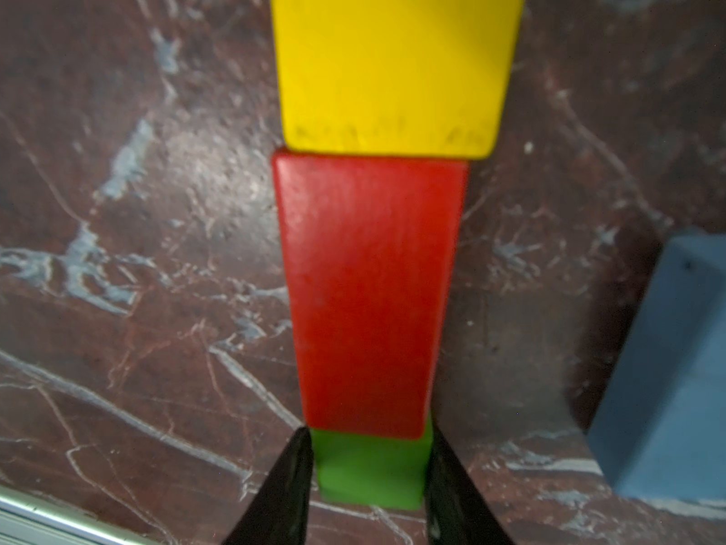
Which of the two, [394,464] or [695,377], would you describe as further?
[394,464]

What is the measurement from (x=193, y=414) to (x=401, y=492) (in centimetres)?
7.0

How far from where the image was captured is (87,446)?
4.64 inches

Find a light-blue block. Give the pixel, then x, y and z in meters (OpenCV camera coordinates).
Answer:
(708, 368), at (0.064, 0.017, 0.057)

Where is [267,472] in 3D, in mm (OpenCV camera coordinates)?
(-36, 69, 115)

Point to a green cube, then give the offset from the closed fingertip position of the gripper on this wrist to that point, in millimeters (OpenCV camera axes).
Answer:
(371,472), offset (1, 2, -12)

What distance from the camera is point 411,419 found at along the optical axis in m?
0.069

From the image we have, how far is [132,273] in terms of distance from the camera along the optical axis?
0.077 metres

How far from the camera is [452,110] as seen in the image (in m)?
0.040

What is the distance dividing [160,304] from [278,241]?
0.039m

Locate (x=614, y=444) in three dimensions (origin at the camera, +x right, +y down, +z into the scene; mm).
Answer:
(62, 39, 76)

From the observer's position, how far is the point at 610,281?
0.066m

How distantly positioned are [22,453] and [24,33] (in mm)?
151

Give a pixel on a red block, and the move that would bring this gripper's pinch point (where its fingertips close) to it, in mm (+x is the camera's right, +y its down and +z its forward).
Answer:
(366, 292), offset (0, -46, -42)

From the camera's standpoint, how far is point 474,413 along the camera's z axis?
89 millimetres

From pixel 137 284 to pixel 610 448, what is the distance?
125mm

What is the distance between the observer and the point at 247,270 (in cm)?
7.3

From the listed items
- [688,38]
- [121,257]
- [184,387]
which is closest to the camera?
[688,38]

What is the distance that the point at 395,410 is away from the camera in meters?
0.068
